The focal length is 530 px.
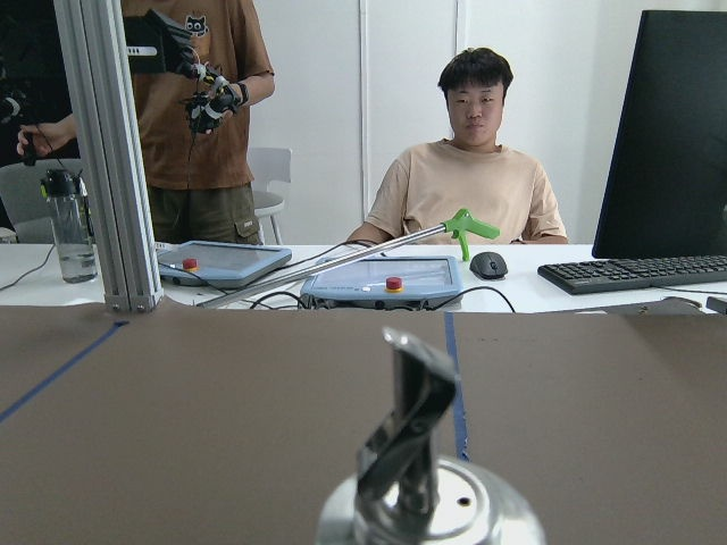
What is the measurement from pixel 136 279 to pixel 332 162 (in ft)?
6.428

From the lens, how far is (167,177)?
1.639 m

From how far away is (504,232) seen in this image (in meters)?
1.575

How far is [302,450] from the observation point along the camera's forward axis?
0.406 metres

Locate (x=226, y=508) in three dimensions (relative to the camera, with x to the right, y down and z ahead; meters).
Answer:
(-0.092, 0.158, 0.350)

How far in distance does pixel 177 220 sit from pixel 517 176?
1.074 m

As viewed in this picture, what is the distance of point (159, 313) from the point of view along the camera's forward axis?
2.170ft

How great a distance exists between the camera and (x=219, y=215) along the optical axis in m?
1.694

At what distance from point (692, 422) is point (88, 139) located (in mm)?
669

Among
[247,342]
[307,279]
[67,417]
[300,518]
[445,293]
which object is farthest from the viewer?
[307,279]

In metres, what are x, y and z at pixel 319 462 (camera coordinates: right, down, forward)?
(-0.034, 0.143, 0.391)

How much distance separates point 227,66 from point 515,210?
0.988 meters

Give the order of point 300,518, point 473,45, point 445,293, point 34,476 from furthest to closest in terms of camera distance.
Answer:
point 473,45, point 445,293, point 34,476, point 300,518

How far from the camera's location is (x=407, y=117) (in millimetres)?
2439

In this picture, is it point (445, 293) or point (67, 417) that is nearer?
point (67, 417)

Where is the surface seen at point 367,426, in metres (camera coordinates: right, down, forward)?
(0.002, 0.128, 0.433)

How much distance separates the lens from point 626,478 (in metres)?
0.368

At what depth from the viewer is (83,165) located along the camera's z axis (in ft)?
2.007

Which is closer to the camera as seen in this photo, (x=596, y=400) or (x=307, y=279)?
(x=596, y=400)

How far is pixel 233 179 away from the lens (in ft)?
5.557

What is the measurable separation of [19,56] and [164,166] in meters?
0.485

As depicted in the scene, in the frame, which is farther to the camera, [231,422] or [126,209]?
[126,209]

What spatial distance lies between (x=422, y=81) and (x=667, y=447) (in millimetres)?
2223
